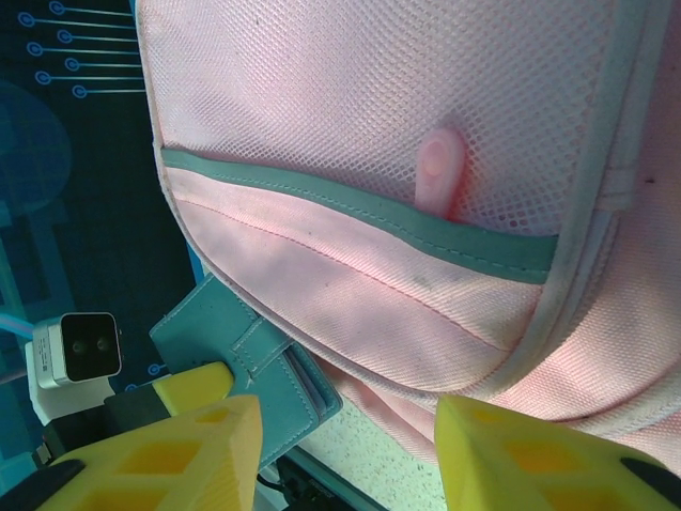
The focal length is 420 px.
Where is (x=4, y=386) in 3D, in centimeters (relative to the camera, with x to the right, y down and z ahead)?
(-45.4, 17.7, 56.0)

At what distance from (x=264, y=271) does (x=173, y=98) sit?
0.328 ft

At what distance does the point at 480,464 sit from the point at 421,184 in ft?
0.227

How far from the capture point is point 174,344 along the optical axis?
0.248 metres

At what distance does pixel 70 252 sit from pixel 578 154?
67.9 centimetres

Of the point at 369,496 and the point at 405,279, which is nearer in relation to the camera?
the point at 405,279

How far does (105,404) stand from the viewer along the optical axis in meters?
0.230

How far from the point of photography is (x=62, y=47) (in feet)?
1.910

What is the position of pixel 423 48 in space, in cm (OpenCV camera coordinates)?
(2.0, -5.1, 10.2)

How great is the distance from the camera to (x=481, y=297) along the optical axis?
9.8 cm

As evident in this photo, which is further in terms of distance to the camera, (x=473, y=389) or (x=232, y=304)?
(x=232, y=304)

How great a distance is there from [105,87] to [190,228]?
523 millimetres

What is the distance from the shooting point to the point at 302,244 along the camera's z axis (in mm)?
163

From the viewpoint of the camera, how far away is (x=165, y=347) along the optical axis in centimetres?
25.1

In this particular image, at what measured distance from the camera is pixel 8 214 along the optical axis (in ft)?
1.821

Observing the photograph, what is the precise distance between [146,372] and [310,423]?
55.7 centimetres

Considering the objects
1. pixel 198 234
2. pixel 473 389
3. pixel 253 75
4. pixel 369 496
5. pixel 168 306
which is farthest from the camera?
pixel 168 306

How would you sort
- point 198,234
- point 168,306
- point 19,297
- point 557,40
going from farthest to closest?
point 168,306 → point 19,297 → point 198,234 → point 557,40

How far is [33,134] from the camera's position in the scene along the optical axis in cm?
56.7

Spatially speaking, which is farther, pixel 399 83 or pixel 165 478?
pixel 399 83

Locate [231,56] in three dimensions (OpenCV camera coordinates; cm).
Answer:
(-4.4, -8.0, 16.7)

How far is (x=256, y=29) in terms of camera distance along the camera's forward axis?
0.151 meters

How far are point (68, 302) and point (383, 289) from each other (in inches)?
24.63
